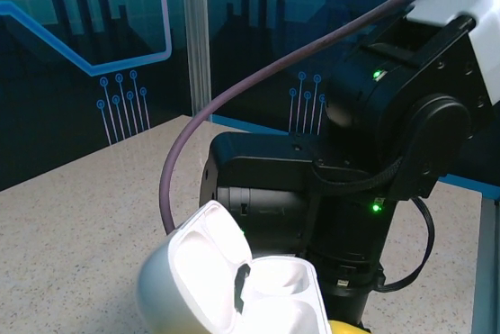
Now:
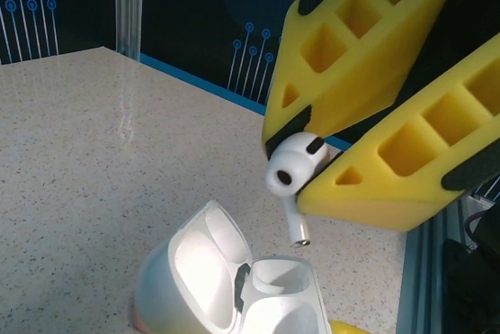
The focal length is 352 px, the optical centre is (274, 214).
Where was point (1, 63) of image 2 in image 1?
[111, 143]
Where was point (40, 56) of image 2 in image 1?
[137, 132]
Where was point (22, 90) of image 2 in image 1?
[127, 162]
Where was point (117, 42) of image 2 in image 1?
[193, 109]
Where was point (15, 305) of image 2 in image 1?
[136, 329]
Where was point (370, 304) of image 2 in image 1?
[442, 316]
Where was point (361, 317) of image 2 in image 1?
[432, 328]
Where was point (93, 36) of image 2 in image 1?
[175, 108]
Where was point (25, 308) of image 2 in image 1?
[143, 330]
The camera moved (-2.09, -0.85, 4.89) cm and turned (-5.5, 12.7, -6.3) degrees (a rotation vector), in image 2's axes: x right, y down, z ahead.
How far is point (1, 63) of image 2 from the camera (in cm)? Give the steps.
In image 1: (111, 143)
Lens distortion: small
Corrected for the turn = (111, 143) rotated by (5.5, -12.7, 6.3) degrees = (10, 68)
Shift in x = 10 - 1 = 9 px, too small to triangulate
Depth ~ 57.0 cm
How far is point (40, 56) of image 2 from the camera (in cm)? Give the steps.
In image 1: (137, 132)
Lens distortion: small
Corrected for the turn = (137, 132) rotated by (5.5, -12.7, 6.3) degrees = (45, 61)
Shift in x = 45 - 40 = 5 px, too small to triangulate
Depth ~ 62.3 cm
